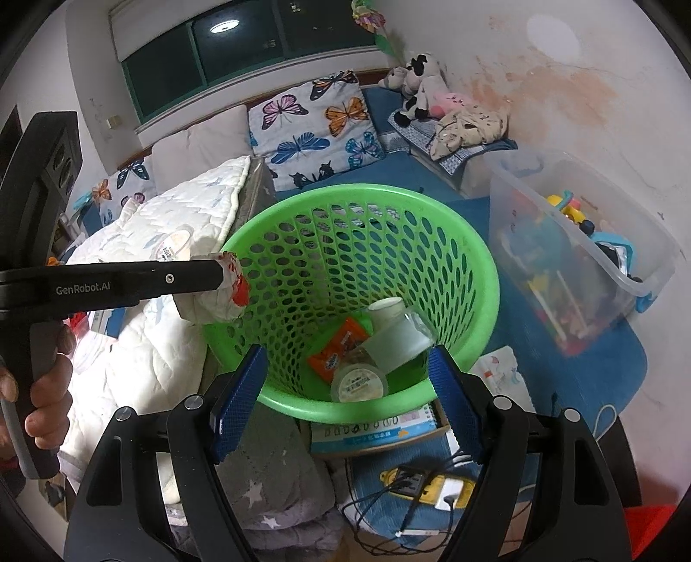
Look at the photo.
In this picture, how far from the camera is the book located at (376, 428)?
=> The depth is 34.5 cm.
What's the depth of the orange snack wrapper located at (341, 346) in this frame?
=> Depth: 41.9 cm.
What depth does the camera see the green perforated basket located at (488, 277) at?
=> 19.9 cm from the camera.
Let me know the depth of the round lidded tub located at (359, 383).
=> 29.0 cm.
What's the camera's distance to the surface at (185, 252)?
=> Around 26.5 cm.
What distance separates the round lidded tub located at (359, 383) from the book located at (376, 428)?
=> About 11.7 cm.
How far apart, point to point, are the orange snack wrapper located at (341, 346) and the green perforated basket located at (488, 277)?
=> approx 27.6 cm
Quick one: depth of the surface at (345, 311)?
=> Estimated at 44.7 cm.
